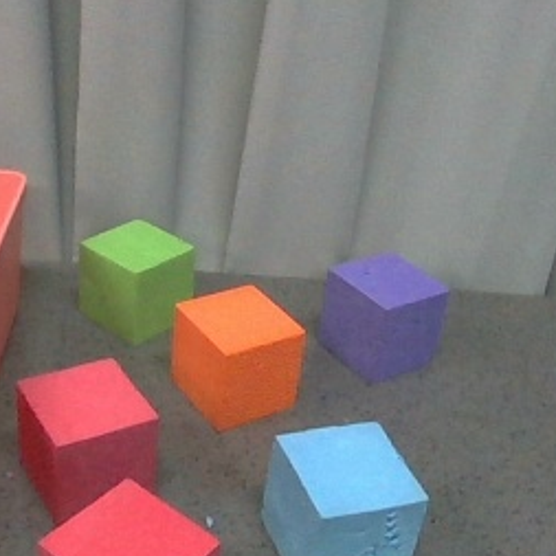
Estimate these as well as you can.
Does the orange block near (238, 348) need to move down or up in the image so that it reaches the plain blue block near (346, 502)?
Down.
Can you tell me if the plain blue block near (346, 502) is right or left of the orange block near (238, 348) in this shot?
Right.
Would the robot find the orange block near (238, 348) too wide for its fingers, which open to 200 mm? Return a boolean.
False
